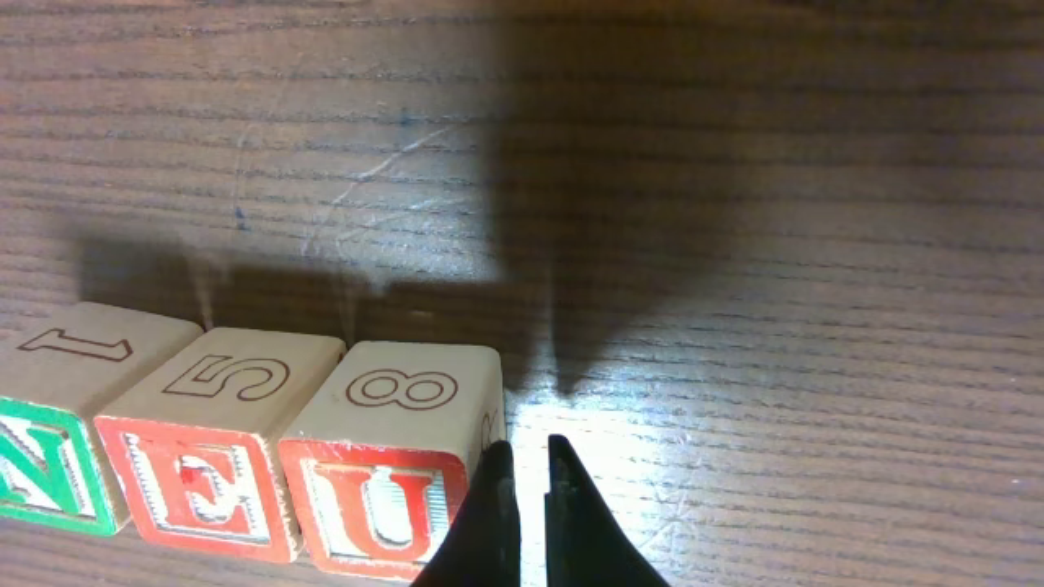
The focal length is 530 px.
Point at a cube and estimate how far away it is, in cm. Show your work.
Position in the image: (85, 356)
Edges: (63, 527), (109, 307)
Apparent size = sqrt((109 - 63)^2 + (527 - 307)^2) = 225 px
Physical size ≈ 4.2 cm
Depth = focal length * physical size / apparent size = 530 * 4.2 / 225 = 9.9 cm
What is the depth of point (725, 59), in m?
0.08
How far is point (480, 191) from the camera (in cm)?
9.1
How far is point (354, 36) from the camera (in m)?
0.08
